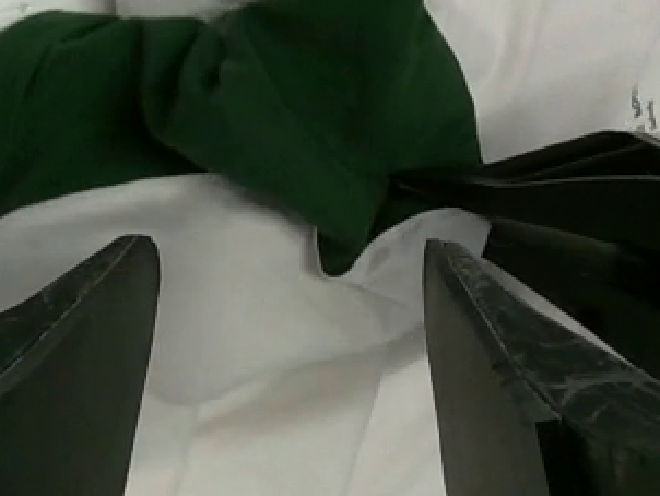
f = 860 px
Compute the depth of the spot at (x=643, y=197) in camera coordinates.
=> 0.220 metres.
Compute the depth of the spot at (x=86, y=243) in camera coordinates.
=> 0.245 metres.
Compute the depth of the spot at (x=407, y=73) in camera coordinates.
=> 0.257 metres.
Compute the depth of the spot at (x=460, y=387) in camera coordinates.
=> 0.109 metres.
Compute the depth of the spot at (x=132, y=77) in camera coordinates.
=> 0.236 metres.
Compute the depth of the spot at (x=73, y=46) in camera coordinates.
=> 0.227 metres.
